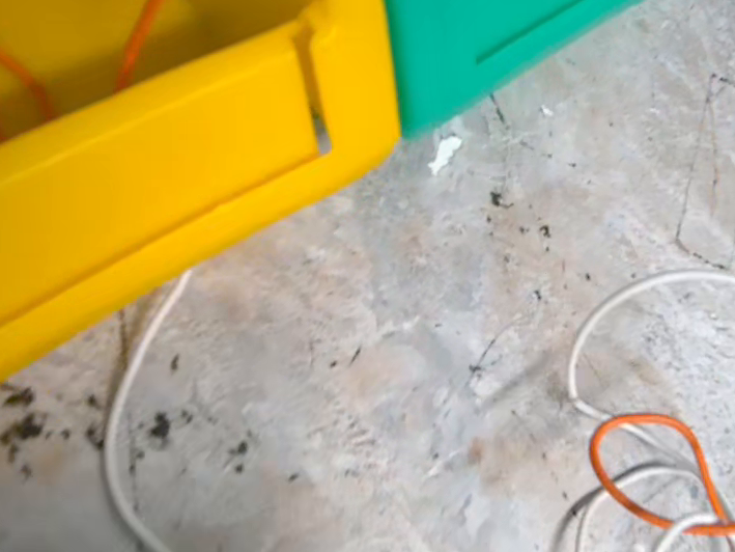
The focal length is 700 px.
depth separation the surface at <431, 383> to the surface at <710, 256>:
3 cm.
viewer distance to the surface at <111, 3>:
16 cm.
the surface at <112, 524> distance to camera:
13 cm.
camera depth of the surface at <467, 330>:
16 cm.
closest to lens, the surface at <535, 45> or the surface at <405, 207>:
The surface at <535, 45>.
